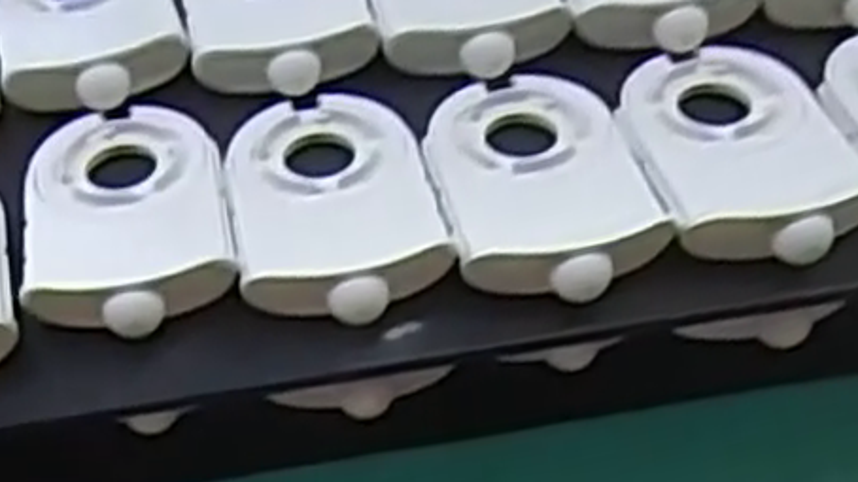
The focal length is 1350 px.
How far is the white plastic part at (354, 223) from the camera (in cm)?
38.7
